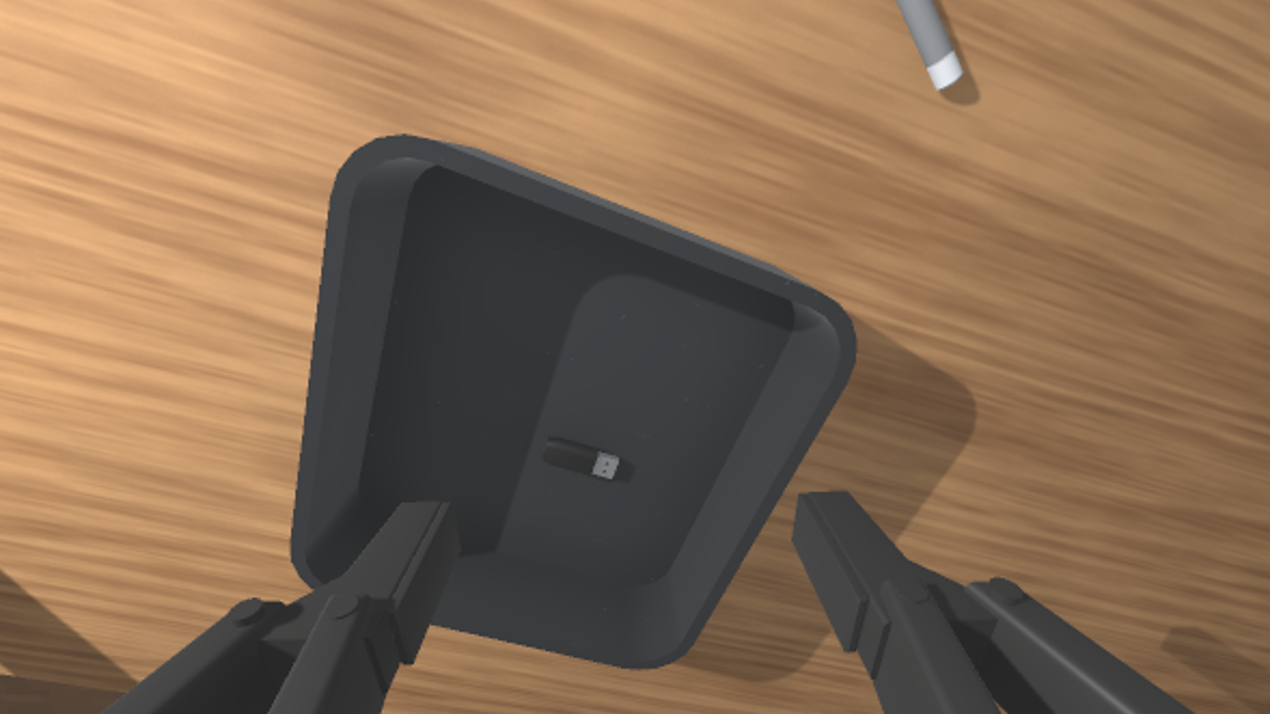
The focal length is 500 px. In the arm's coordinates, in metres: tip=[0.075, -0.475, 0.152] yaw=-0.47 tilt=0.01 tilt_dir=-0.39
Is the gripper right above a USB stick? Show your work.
USB stick: pixel (578, 458)
Going straight down, the gripper lands at: (617, 331)
Gap right in the image ≈ -0.022 m
Gap up in the image ≈ -0.066 m
Image right, in the arm's axes = (cos(yaw), sin(yaw)) = (cos(-0.47), sin(-0.47)) = (0.892, -0.453)
Image up, in the arm's axes = (-sin(yaw), cos(yaw)) = (0.453, 0.892)
Move = gap right × image right + gap up × image up = -0.022 × (0.892, -0.453) + (-0.066) × (0.453, 0.892) = (-0.050, -0.049) m
Target = tip + move = (0.075, -0.475) + (-0.050, -0.049) = (0.025, -0.524) m
Distance to move = √((-0.050)² + (-0.049)²) = 0.070 m
Lined up (within 0.02 m)? 0.070 ≥ 0.02, so no
